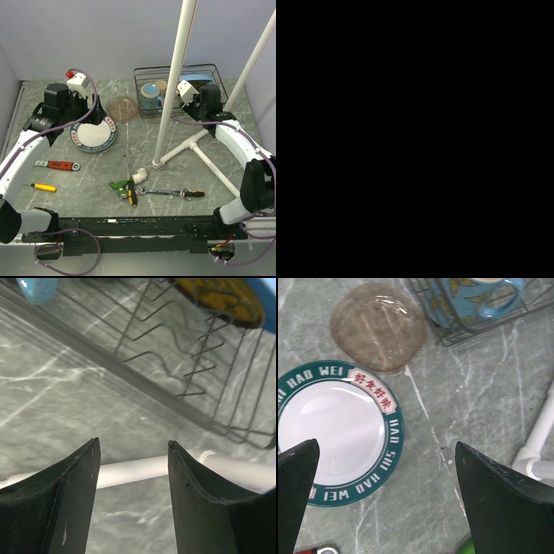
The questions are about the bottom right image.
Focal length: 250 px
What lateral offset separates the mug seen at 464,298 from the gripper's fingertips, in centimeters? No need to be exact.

9 centimeters right

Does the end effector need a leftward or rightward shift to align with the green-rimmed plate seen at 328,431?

Left

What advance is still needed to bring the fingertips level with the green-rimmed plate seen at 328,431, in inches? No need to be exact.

5 inches

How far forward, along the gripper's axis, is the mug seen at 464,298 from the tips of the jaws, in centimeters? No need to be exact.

26 centimeters

